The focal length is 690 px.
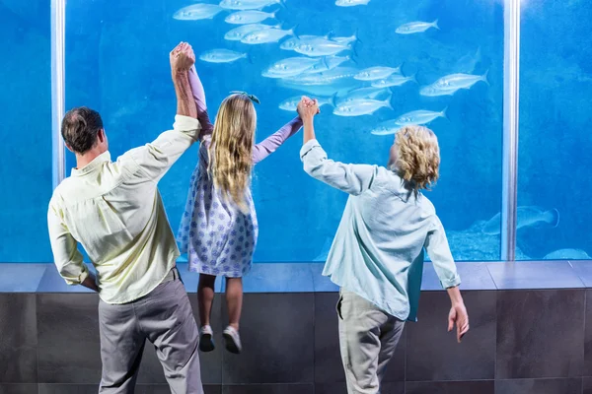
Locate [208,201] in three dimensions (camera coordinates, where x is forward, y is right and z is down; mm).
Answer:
(3059, -385, 20)

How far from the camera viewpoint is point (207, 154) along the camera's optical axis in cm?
302

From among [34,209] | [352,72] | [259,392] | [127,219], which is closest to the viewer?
[127,219]

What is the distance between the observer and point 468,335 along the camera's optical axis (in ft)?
12.7

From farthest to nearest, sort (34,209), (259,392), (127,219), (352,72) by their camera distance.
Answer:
(352,72)
(34,209)
(259,392)
(127,219)

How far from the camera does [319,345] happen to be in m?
3.81

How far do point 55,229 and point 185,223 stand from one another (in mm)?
612

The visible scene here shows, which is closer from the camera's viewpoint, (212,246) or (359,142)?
(212,246)

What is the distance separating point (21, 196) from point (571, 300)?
3653 mm

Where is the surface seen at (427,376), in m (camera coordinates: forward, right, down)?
(3.88, 0.74, 1.01)

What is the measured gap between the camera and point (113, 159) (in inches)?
251

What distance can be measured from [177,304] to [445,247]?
44.6 inches

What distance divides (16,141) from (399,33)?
340 cm

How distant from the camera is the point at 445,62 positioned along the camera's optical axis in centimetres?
624

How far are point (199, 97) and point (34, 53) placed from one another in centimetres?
222

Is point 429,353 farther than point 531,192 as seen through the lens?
No

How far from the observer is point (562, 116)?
5.57 m

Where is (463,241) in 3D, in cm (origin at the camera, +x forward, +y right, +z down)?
(671, 162, 43)

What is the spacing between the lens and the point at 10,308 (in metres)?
3.74

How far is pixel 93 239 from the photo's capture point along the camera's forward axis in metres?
2.67

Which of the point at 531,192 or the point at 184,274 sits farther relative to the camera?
the point at 531,192

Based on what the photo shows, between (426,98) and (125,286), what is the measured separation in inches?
190

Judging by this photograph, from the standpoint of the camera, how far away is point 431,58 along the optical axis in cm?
634
